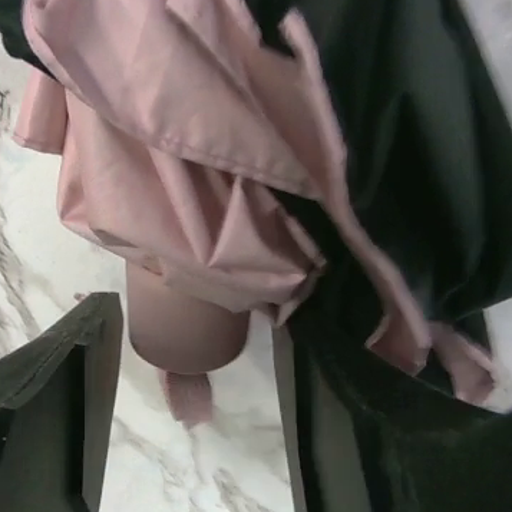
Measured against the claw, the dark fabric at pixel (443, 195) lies right.
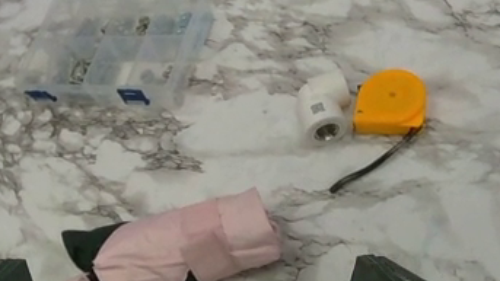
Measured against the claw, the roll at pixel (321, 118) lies right.
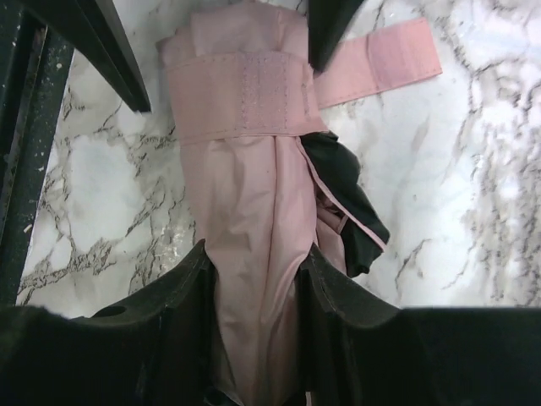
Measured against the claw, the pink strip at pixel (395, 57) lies right.
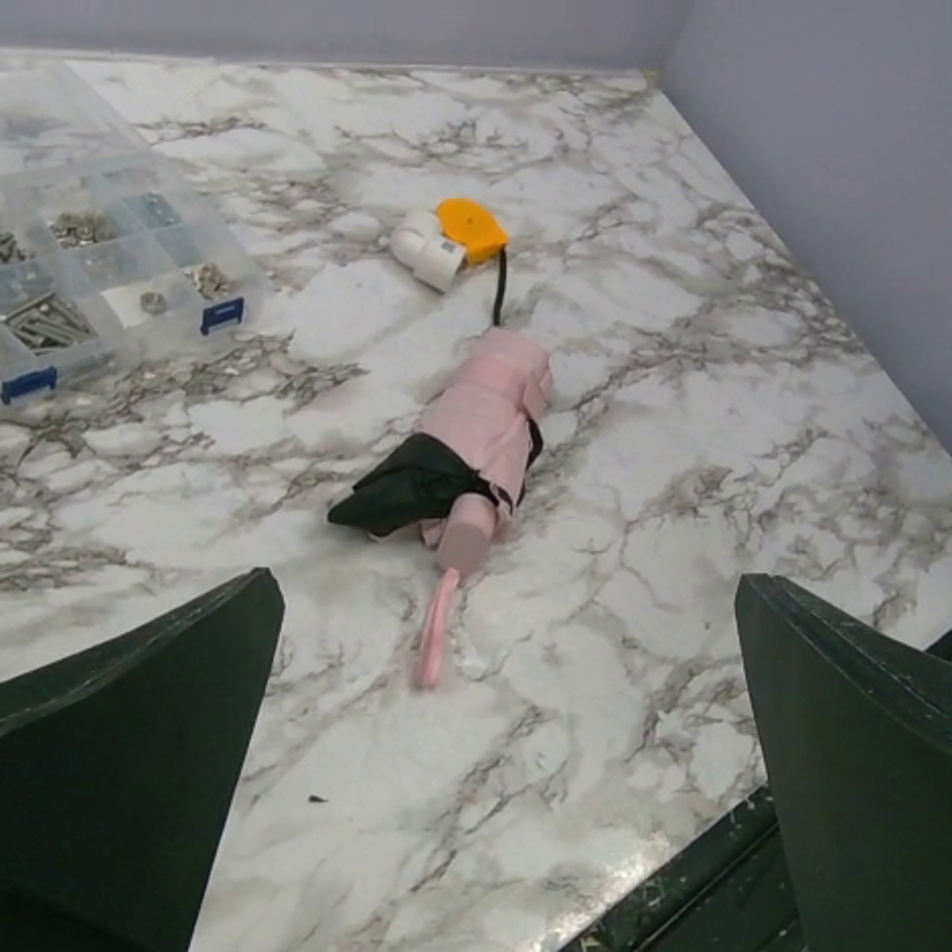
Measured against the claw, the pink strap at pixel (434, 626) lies left.
